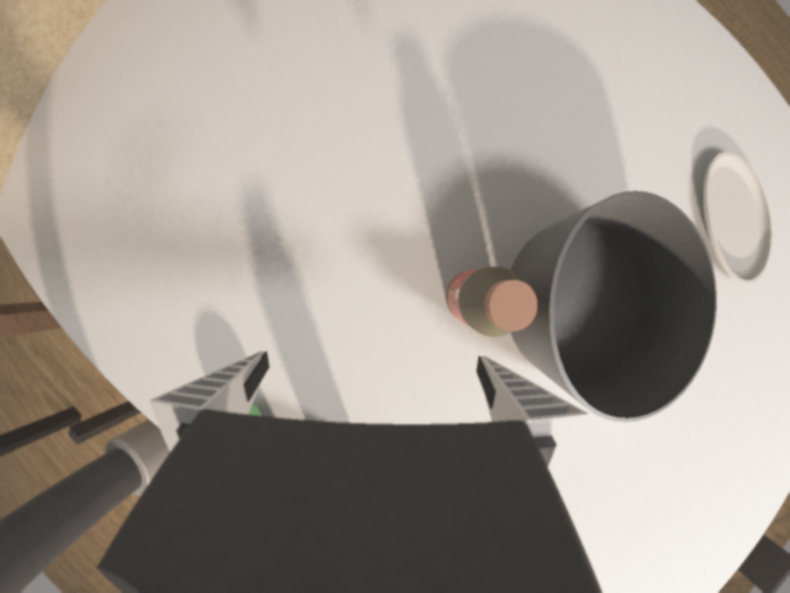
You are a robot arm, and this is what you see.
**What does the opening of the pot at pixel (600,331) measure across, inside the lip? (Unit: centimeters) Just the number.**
16.8

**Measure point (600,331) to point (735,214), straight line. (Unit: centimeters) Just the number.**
30.3

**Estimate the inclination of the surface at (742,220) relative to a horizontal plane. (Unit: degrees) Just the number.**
0

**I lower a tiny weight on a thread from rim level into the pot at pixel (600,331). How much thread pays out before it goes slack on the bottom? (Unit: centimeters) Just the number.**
11.1

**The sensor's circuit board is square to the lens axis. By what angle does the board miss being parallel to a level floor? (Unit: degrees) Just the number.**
3

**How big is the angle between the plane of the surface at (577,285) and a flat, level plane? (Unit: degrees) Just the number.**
0

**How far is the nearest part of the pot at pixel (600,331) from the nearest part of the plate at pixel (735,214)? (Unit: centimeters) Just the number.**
13.6

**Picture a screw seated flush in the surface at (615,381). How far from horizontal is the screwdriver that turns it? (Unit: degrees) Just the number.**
2

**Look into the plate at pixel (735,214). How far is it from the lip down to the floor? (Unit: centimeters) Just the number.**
1.7

